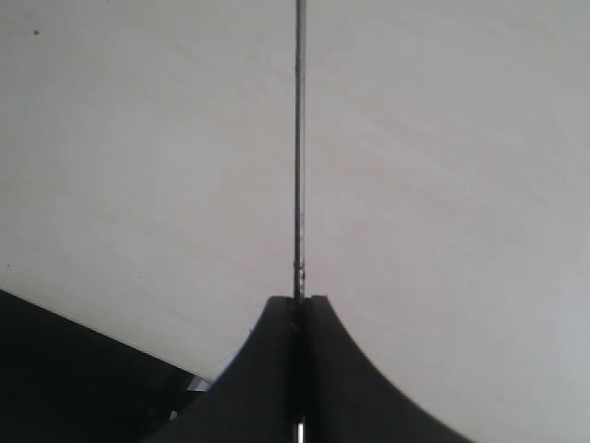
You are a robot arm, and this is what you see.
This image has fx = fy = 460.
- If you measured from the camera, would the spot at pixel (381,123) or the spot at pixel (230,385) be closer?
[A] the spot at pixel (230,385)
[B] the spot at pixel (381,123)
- A
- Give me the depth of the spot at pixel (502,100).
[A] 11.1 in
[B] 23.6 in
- A
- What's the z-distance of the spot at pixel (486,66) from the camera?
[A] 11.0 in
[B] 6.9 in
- A
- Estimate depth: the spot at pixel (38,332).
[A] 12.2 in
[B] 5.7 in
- A
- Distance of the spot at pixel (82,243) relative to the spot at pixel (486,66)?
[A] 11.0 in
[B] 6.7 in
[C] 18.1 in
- A
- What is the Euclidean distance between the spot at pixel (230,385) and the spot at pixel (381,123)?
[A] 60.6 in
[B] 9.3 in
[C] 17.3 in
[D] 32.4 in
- B
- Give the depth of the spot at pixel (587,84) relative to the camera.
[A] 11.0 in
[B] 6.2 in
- A
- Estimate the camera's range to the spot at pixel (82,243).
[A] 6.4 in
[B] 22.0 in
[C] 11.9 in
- C
